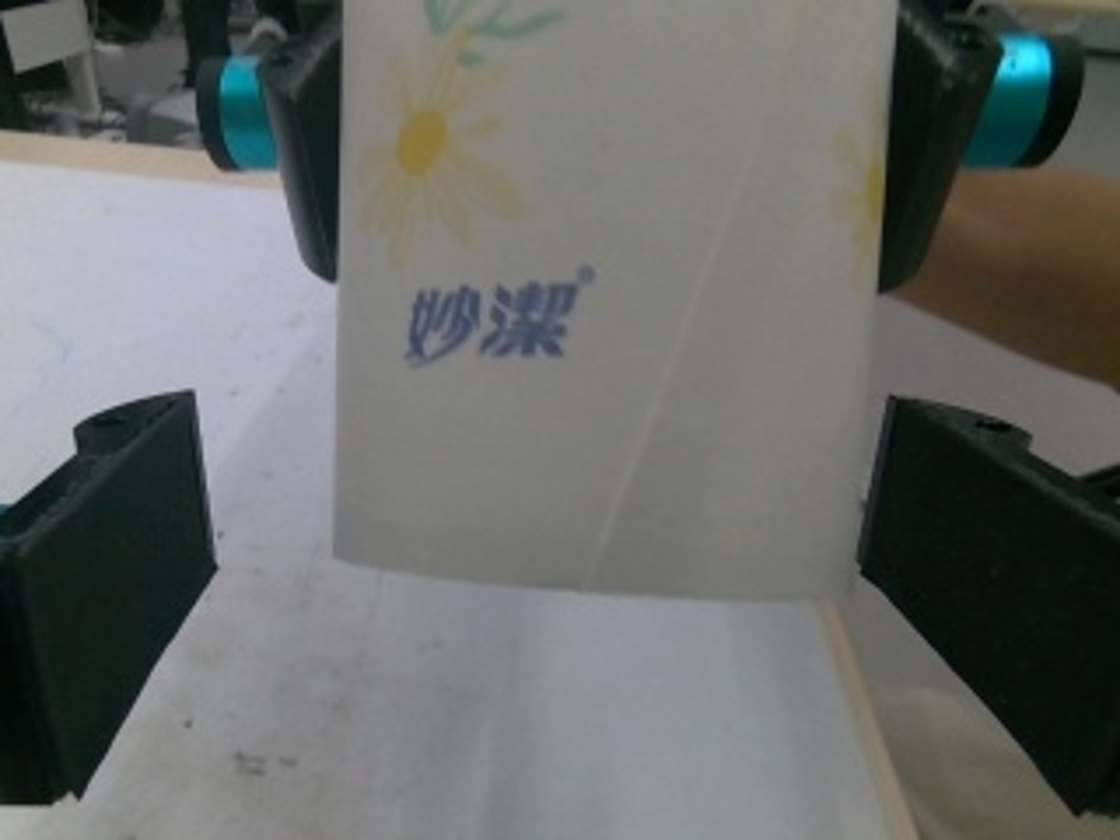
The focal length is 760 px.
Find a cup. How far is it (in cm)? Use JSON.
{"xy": [600, 316], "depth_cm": 7.9}
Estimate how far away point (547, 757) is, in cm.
20.0
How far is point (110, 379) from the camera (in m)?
0.320
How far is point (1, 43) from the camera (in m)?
1.134
